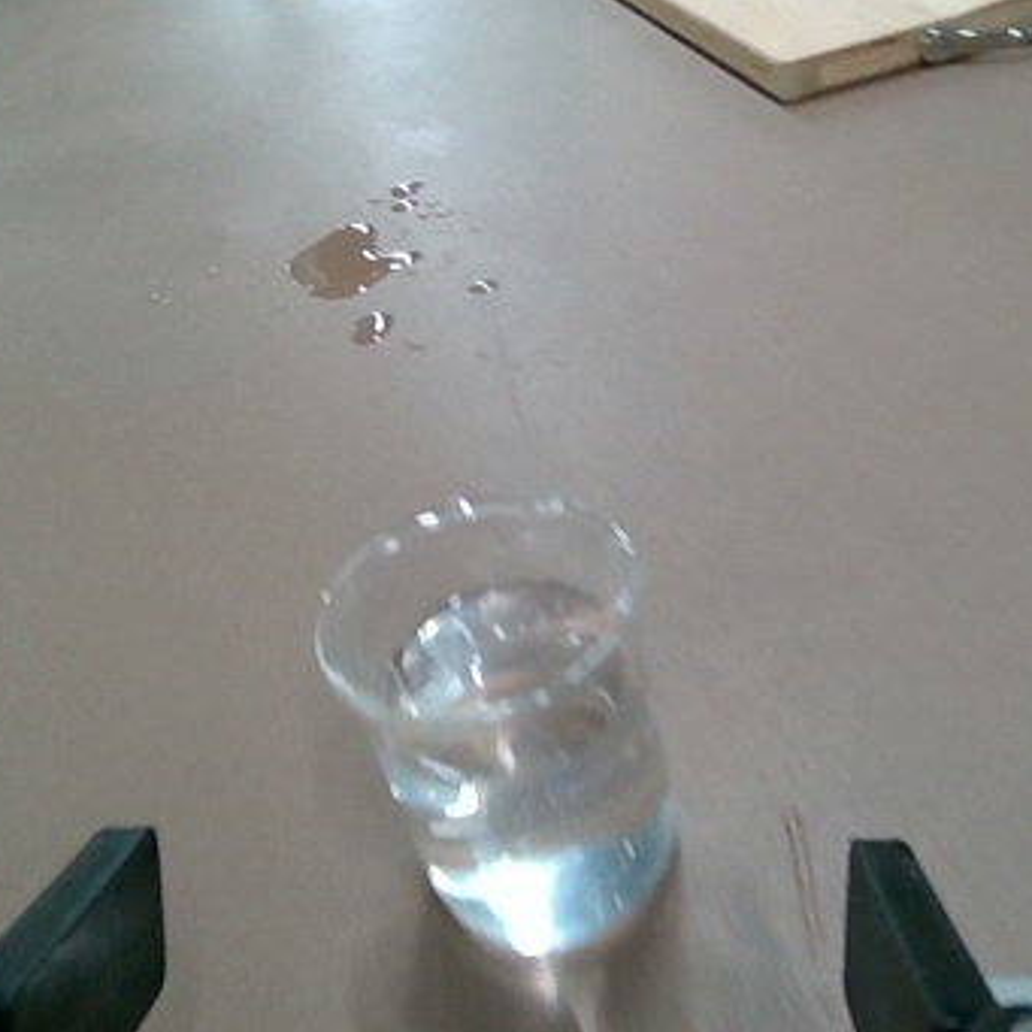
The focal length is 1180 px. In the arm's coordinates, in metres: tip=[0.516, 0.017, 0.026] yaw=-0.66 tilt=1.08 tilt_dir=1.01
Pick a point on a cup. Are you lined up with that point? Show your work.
Cup: at (473, 634)
Going straight down, the gripper lands at: (562, 987)
Gap right in the picture ≈ -0.011 m
Gap up in the picture ≈ 0.053 m
Picture right, in the arm's axes = (cos(yaw), sin(yaw)) = (cos(-0.66), sin(-0.66)) = (0.790, -0.613)
Picture up, in the arm's axes = (-sin(yaw), cos(yaw)) = (0.613, 0.790)
Move = gap right × picture right + gap up × picture up = -0.011 × (0.790, -0.613) + 0.053 × (0.613, 0.790) = (0.024, 0.049) m
Goal = tip + move = (0.516, 0.017) + (0.024, 0.049) = (0.540, 0.066) m
Length of the move = √(0.024² + 0.049²) = 0.055 m
Lined up (within 0.02 m)? 0.055 ≥ 0.02, so no
